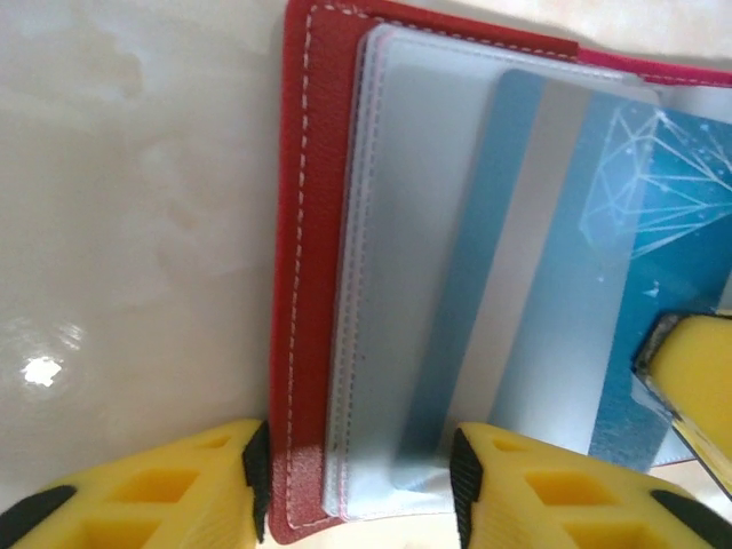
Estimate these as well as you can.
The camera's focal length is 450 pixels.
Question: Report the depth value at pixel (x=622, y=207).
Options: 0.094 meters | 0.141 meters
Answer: 0.094 meters

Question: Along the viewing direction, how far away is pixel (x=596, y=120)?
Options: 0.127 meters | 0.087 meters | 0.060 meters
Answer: 0.087 meters

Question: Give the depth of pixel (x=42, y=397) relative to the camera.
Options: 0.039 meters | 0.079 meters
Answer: 0.079 meters

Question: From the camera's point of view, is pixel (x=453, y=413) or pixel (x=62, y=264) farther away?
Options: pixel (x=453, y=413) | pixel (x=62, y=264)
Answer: pixel (x=453, y=413)

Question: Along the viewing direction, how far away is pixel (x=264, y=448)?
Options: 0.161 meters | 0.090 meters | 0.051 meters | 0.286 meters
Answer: 0.090 meters

